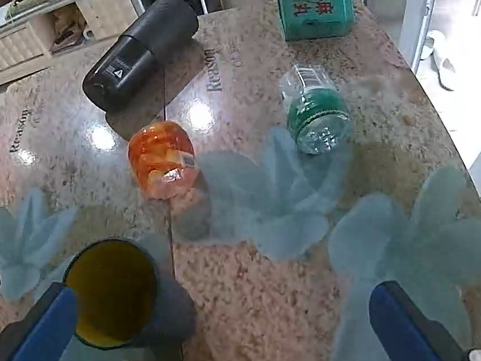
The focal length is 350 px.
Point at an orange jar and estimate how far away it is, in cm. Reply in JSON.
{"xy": [160, 151], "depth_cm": 32.2}
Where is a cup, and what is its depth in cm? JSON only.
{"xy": [129, 302], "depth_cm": 26.5}
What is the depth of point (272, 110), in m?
0.396
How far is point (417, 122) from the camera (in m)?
0.353
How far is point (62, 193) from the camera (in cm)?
39.6
